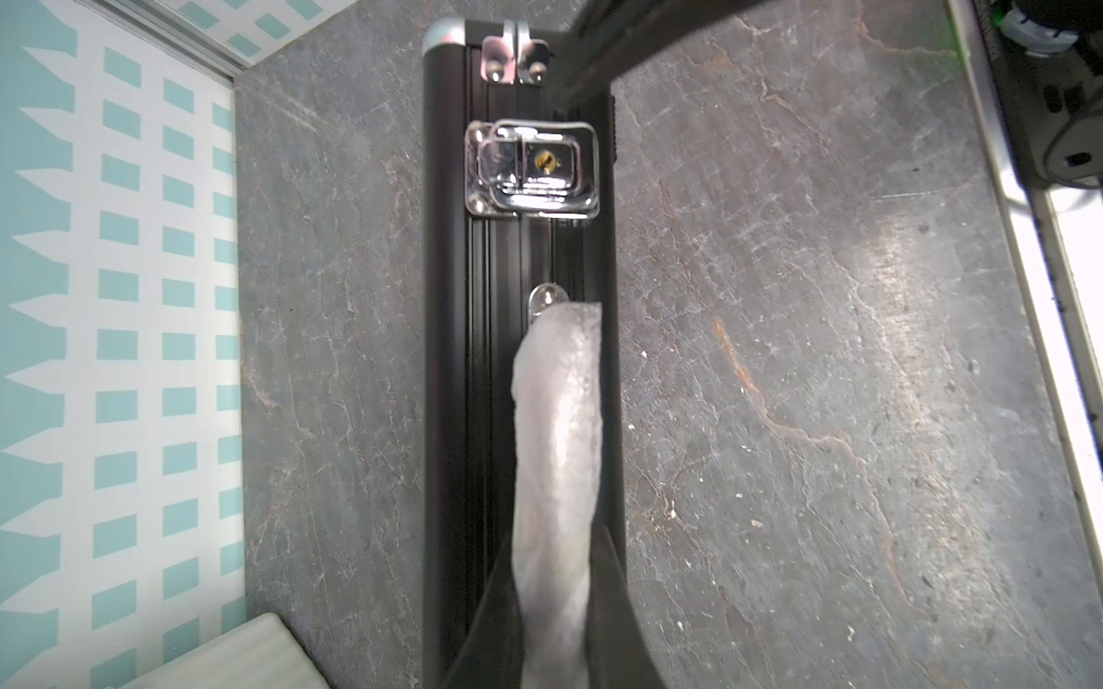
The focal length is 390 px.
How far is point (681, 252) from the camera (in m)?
0.293
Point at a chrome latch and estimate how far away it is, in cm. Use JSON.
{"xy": [530, 170], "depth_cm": 11.7}
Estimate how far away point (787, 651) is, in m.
0.252
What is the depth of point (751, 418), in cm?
26.8
